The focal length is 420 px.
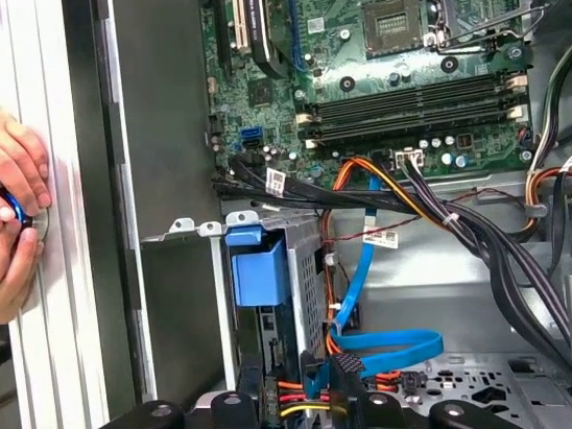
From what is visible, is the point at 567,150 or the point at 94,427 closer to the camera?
the point at 567,150

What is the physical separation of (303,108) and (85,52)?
0.161 metres

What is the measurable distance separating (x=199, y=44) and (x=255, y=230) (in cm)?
22.8

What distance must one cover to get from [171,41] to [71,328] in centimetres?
32.5

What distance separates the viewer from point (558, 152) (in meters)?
0.294

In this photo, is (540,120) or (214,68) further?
(214,68)

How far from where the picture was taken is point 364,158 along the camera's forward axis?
0.293 metres

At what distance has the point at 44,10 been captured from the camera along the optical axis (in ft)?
1.411

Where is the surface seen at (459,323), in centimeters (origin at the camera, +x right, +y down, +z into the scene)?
(13.7, 8.5, 33.0)

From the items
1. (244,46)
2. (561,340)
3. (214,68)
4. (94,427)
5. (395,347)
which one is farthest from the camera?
(94,427)

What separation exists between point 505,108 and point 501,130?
0.019 meters

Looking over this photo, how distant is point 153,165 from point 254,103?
0.437ft

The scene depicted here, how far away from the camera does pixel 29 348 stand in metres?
0.458

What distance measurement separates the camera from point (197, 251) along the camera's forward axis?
1.055ft

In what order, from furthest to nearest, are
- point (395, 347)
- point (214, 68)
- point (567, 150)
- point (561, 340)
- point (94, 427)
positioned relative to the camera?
point (94, 427), point (214, 68), point (567, 150), point (395, 347), point (561, 340)

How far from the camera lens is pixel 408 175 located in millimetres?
280

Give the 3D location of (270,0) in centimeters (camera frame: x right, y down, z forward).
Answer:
(-1.0, -14.5, 27.7)

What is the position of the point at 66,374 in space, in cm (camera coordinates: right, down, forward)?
(-24.2, 17.6, 44.5)

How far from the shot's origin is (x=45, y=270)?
1.465 ft

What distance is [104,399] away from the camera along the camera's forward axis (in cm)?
21.5

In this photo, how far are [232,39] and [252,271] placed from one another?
0.754 ft

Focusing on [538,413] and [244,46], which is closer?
[538,413]

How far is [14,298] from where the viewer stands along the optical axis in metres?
0.428
